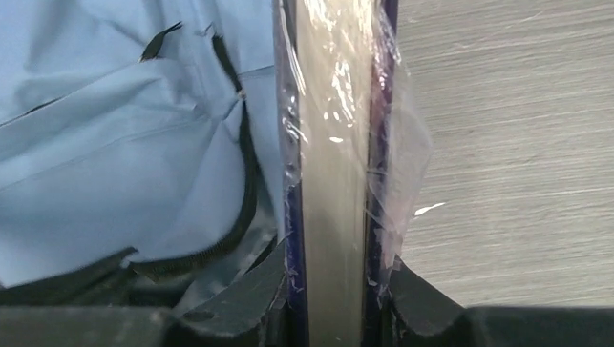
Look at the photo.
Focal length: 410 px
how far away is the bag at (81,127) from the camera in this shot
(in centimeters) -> Approximately 34.0 centimeters.
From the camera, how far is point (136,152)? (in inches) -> Somewhere near 13.8 inches.
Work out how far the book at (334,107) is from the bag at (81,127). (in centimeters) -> Around 33.0 centimeters.
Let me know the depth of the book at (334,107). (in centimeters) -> Close to 6.4 centimeters.
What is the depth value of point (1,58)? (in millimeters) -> Around 315 millimeters.
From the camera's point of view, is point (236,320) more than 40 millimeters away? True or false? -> true
